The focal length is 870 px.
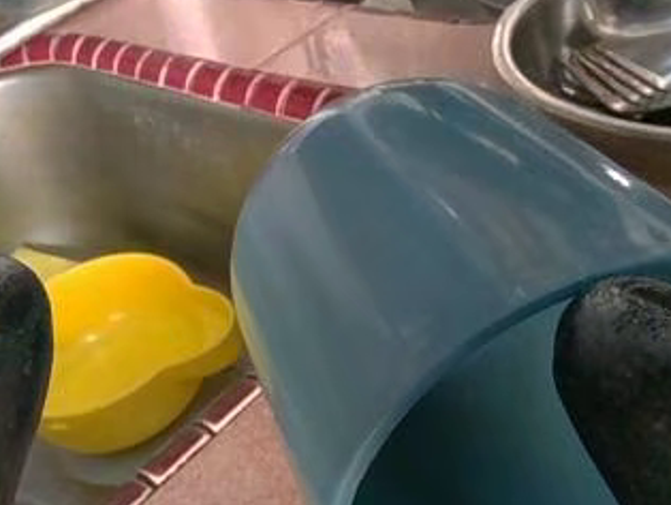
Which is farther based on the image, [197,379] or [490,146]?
[197,379]

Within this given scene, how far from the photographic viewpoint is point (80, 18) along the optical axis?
483 mm

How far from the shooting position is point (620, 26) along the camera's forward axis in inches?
12.24

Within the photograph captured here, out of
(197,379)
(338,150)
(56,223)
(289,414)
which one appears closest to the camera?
(289,414)

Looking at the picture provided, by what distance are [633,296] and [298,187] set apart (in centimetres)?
8.2

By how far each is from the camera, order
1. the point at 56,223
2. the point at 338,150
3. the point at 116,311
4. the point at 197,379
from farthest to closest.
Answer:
the point at 56,223
the point at 116,311
the point at 197,379
the point at 338,150

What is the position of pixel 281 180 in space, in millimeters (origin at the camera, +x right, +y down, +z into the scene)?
(-11, -14, 171)

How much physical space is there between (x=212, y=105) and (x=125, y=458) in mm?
174

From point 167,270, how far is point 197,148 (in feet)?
0.208

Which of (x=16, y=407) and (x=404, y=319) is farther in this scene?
(x=404, y=319)

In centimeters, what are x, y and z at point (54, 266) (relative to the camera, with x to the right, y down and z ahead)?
(-16.7, 0.8, 50.0)

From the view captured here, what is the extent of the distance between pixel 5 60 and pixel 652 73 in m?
0.345

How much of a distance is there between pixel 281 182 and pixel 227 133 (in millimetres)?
228

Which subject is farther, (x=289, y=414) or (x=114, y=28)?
(x=114, y=28)

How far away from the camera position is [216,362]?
0.396 m

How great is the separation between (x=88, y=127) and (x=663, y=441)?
16.97 inches

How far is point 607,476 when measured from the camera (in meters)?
0.096

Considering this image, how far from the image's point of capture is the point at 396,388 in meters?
0.118

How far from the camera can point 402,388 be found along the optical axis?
11.8 cm

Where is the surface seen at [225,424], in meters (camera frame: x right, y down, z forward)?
(-0.028, 0.043, 0.216)

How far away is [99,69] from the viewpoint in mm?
441

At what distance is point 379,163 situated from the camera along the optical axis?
0.512ft

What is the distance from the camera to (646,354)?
0.288 ft
